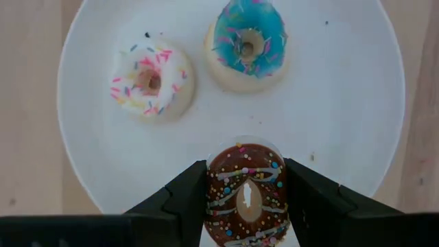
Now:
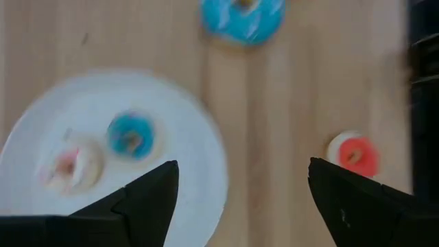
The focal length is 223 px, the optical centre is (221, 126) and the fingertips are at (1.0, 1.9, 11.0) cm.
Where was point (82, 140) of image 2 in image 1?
[170, 43]
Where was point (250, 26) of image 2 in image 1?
out of view
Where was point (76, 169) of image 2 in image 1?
[162, 85]
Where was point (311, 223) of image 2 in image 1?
out of view
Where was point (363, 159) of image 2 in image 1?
out of view
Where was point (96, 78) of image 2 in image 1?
out of view
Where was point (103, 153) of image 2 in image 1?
[197, 66]
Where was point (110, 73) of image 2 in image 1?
out of view
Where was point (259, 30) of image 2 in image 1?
out of view
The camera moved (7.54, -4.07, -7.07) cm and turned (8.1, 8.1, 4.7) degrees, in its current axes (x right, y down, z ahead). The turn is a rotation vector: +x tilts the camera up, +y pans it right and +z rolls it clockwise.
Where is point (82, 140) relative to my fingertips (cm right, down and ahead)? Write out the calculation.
Same point in image 1: (170, 43)
Lens distortion: small
Without the rotation = (170, 43) rotated by (-8.1, -8.1, -4.7) degrees = (133, 80)
Parallax in y = 80 - 140 = -60 px
Pixels from centre = 80 - 126 = -46 px
Depth = (focal length * move down - pixels from centre * move ahead) / parallax = (223 * (-4.07) - (-46) * (-7.07)) / (-60) = (-907.61 - 325.22) / (-60) = -1232.83 / (-60) = 20.5 cm
Right of the camera ≈ -12.9 cm
Down from the camera ≈ 1.4 cm
From the fingertips = (right, down, depth) - fingertips = (-12.9, 1.4, 20.5) - (1.0, 1.9, 11.0) = (-13.9, -0.5, 9.5) cm
Between the fingers? no
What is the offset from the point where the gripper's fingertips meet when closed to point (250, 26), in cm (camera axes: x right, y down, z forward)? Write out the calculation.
Same point in image 1: out of view, so can't triangulate
Estimated depth ≈ 20.6 cm
Right of the camera = (x - centre x) * depth / focal length = (250 - 221) * 20.6 / 223 = 2.7 cm
Down from the camera = (y - centre y) * depth / focal length = (26 - 126) * 20.6 / 223 = -9.2 cm
From the fingertips = (right, down, depth) - fingertips = (2.7, -9.2, 20.6) - (1.0, 1.9, 11.0) = (1.7, -11.1, 9.6) cm
Between the fingers? no
